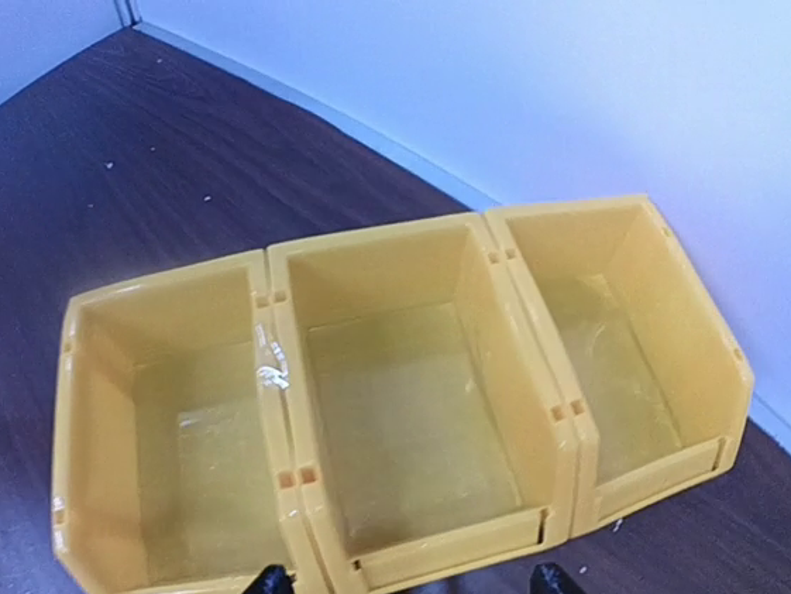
To come in line with the gripper, the end yellow plastic bin near (646, 360) has to travel across the image to the left.
Compared with the end yellow plastic bin near (646, 360), the yellow plastic three-compartment bin near (379, 409) sits to the left in the photo.
